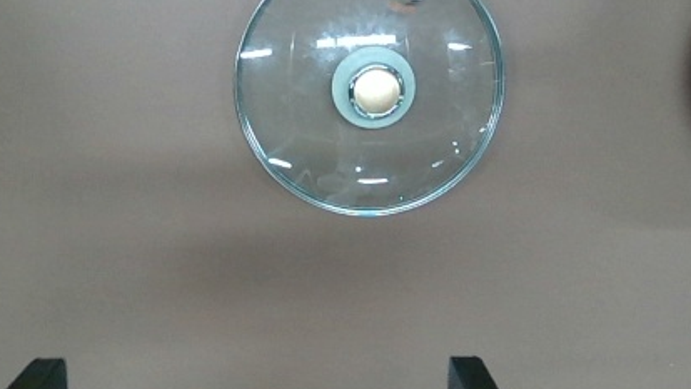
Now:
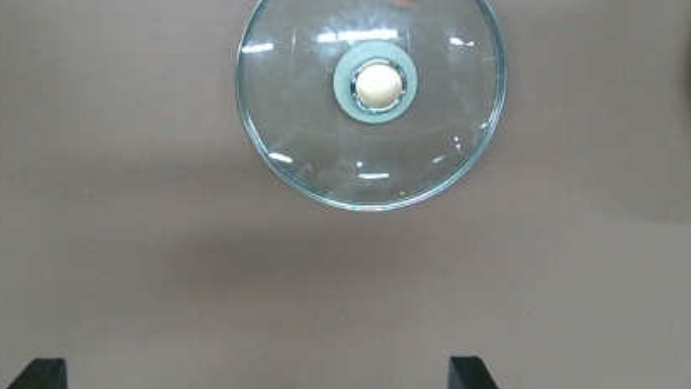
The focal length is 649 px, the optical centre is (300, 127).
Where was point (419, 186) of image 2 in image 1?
[418, 191]
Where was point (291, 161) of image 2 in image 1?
[290, 166]
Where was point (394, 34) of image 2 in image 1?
[392, 39]
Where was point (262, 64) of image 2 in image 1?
[261, 69]
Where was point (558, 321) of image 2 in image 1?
[557, 326]
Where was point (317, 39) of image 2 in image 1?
[316, 44]
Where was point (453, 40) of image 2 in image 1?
[451, 46]
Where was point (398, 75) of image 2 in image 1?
[396, 81]
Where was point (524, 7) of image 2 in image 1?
[522, 12]
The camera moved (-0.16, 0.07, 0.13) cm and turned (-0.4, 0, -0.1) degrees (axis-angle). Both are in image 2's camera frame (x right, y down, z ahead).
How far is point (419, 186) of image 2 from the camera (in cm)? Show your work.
Match in image 1: (418, 191)
Lens distortion: small
Corrected for the turn = (418, 191) rotated by (0.4, 0, 0.1) degrees = (418, 187)
Parallax in x = 418 - 419 = -1 px, too small to triangulate
Estimated depth: about 59.1 cm
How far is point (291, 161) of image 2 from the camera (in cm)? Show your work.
Match in image 1: (290, 166)
Lens distortion: small
Corrected for the turn = (290, 166) rotated by (0.4, 0, 0.1) degrees = (290, 161)
Parallax in x = 290 - 291 = -1 px, too small to triangulate
Estimated depth: about 58.6 cm
